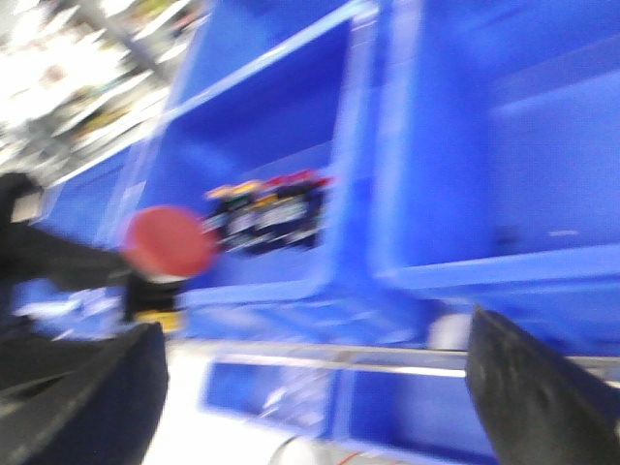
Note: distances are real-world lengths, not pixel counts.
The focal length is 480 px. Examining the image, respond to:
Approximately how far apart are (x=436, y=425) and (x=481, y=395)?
35.57 inches

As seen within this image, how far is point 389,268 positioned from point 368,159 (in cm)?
13.0

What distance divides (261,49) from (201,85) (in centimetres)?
18.8

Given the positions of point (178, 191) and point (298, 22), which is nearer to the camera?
point (178, 191)

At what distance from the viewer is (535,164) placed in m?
0.46

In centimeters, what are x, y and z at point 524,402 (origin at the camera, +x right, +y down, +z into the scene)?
(4.1, 3.4, 9.0)

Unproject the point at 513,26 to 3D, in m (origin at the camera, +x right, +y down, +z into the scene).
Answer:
(0.203, -0.191, 0.473)

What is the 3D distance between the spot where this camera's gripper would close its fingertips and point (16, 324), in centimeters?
17.1

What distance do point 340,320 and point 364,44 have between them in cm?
26.1

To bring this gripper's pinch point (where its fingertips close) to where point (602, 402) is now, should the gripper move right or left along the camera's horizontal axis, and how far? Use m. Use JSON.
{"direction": "right", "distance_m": 0.042}

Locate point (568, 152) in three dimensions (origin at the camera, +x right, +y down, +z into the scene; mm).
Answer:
(241, -63, 443)

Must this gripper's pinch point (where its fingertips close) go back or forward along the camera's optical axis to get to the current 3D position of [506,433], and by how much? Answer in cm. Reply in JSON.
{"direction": "back", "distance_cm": 1.9}

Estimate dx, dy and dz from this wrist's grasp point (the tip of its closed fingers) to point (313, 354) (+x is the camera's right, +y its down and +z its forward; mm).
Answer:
(4, 122, 438)

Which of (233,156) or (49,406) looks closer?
(49,406)

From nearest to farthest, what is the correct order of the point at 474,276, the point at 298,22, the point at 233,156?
the point at 474,276 → the point at 233,156 → the point at 298,22

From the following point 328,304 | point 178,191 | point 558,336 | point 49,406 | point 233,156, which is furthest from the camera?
point 233,156

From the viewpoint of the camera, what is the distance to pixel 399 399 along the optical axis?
0.99 m

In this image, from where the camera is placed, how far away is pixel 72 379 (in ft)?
0.29

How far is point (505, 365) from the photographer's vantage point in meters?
0.10

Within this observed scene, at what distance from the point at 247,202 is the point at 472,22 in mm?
371

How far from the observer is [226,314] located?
484 millimetres

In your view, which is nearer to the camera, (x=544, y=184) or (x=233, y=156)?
(x=544, y=184)

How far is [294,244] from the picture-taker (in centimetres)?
64.6

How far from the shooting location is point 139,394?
0.10 m

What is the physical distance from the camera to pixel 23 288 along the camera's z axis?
232 millimetres

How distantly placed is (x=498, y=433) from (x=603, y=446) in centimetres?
3.8

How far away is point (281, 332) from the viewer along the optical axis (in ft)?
1.70
